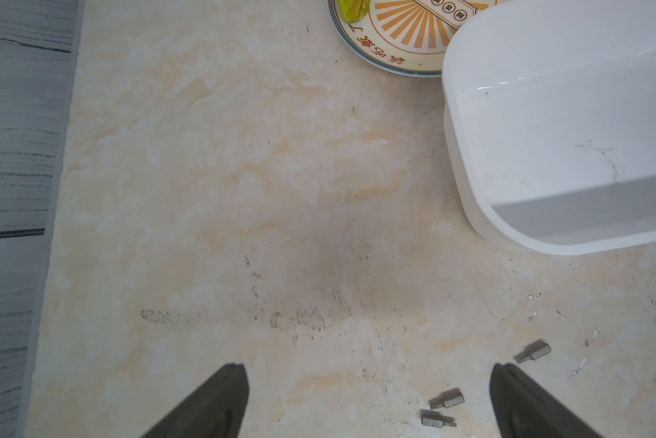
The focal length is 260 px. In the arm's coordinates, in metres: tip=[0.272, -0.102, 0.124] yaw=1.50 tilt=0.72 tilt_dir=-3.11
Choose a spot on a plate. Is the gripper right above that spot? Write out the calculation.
Plate: pixel (423, 6)
Going straight down, the gripper lands at: (371, 325)
Offset right in the image ≈ 0.056 m
Offset up in the image ≈ 0.276 m
Image right, in the arm's axes = (cos(yaw), sin(yaw)) = (cos(1.50), sin(1.50)) = (0.071, 0.997)
Image up, in the arm's axes = (-sin(yaw), cos(yaw)) = (-0.997, 0.071)
Move = offset right * image right + offset up * image up = 0.056 * (0.071, 0.997) + 0.276 * (-0.997, 0.071) = (-0.271, 0.075) m
Target = tip + move = (0.272, -0.102) + (-0.271, 0.075) = (0.001, -0.027) m
Length of the move = sqrt((-0.271)^2 + 0.075^2) = 0.281 m
Lined up (within 0.02 m)? 0.281 >= 0.02, so no
